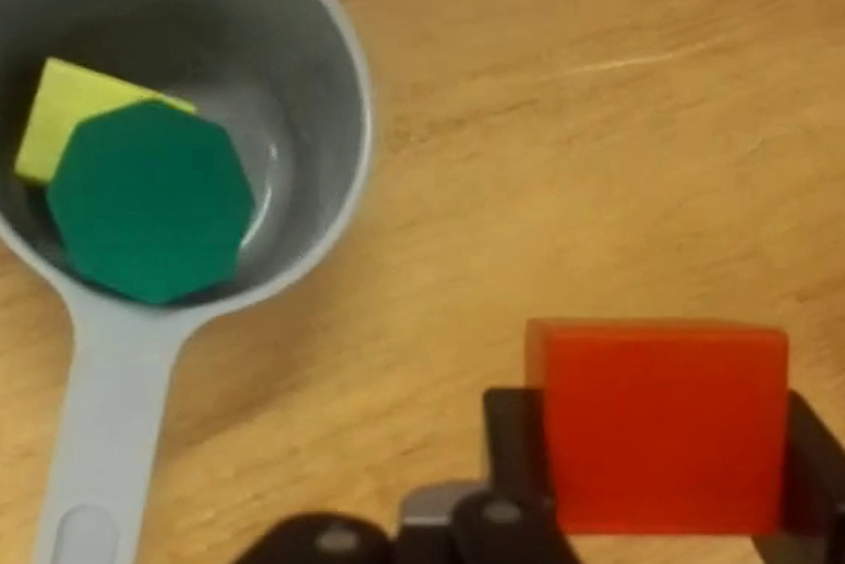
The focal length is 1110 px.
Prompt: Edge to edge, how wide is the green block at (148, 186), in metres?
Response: Just about 0.036 metres.

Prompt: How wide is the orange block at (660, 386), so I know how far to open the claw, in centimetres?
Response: Somewhere near 3.3 centimetres.

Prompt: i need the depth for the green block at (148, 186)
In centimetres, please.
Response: Around 21.3 centimetres.

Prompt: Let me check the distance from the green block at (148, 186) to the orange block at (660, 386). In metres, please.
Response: I get 0.108 metres.

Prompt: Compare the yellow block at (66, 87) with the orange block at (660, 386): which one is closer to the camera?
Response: The nearer one is the orange block.

